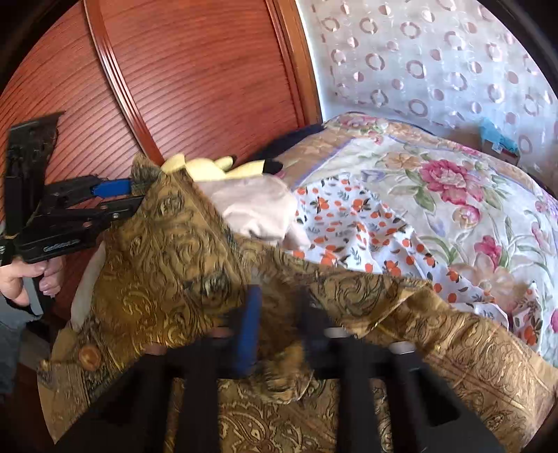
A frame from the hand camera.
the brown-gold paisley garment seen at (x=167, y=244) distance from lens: 0.131 meters
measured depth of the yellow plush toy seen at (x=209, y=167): 0.482 meters
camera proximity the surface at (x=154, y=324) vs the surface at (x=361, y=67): the surface at (x=154, y=324)
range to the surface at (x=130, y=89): 0.377 meters
